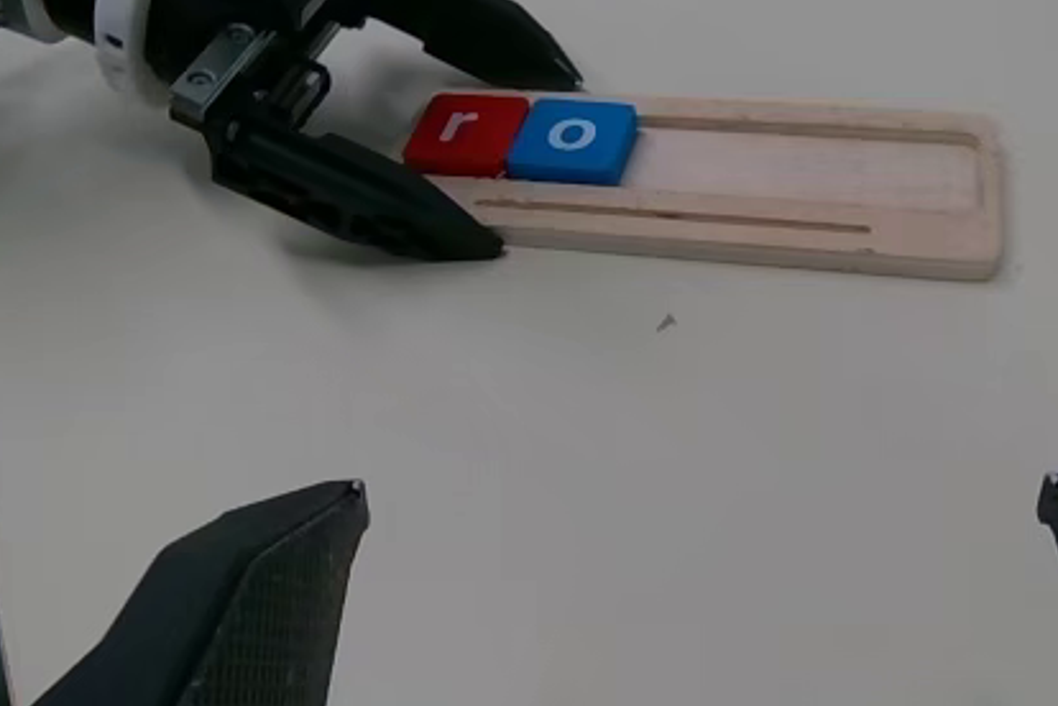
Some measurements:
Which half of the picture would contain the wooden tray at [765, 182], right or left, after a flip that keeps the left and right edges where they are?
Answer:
right
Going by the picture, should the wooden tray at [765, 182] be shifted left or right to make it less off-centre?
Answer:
left
